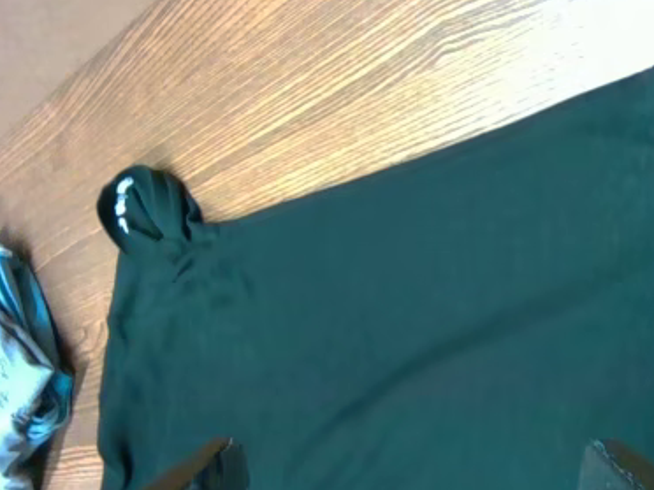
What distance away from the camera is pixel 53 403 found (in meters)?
0.647

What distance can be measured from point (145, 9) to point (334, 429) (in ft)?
1.333

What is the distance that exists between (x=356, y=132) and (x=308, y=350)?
163 millimetres

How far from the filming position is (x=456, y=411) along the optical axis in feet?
1.142

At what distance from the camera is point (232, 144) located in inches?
18.72

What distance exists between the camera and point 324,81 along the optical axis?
16.10 inches

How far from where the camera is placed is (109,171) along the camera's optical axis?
1.957ft

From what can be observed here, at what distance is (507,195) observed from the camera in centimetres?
32.1

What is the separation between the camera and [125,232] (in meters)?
0.554

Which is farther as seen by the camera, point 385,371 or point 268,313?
point 268,313

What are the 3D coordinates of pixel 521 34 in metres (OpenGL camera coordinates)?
(0.110, 0.119, -0.312)

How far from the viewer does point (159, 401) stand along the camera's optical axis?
55.9 centimetres

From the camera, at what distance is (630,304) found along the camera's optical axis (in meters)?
0.276

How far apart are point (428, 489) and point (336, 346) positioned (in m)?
0.115

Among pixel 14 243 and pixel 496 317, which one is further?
pixel 14 243

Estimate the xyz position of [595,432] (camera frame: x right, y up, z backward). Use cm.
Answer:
(14.6, -10.3, -29.0)

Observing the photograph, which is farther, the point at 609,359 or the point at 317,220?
the point at 317,220

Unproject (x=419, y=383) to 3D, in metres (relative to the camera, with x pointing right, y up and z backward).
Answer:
(0.061, -0.091, -0.366)

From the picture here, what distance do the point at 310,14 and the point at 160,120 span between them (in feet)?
0.623

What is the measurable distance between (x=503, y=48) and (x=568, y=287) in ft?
0.464

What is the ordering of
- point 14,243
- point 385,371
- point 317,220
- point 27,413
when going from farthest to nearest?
point 14,243
point 27,413
point 317,220
point 385,371

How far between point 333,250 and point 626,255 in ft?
0.658

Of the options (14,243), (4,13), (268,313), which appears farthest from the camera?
(14,243)
